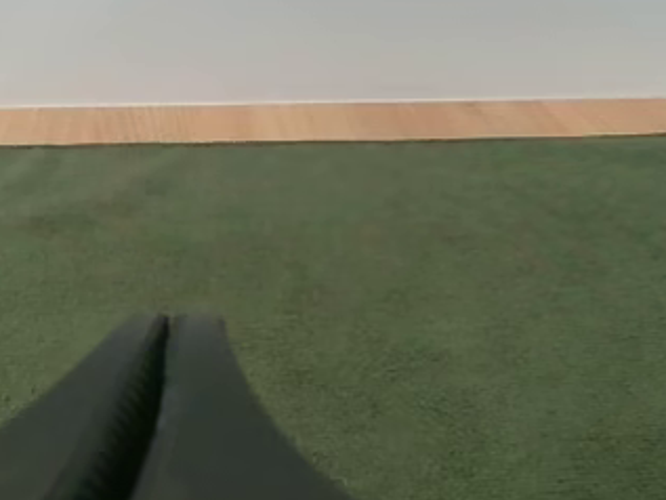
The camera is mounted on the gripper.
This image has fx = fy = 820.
**Tell me which of the point at (612, 17) and the point at (19, 486) is more distant from the lens. Tell me briefly.**
The point at (612, 17) is the farther one.

**Which one is more in the foreground, the point at (545, 454) or the point at (519, 169)? Tell me briefly.**
Looks like the point at (545, 454).

**How far from the point at (19, 486) is the point at (339, 387)? Round it. Tell me briefly.**
Looks like 24 cm.

**What's the range from the camera to the point at (209, 265)? Round it. Tell me briefly.**
About 36 cm from the camera.

**What margin of depth does the point at (595, 30) have over the point at (339, 387)? Round it. Tell me briefly.**
I'd say 19 cm.

**how far is it the point at (209, 265) to the point at (612, 17)
Round it. Tell me briefly.**
Looks like 30 cm.

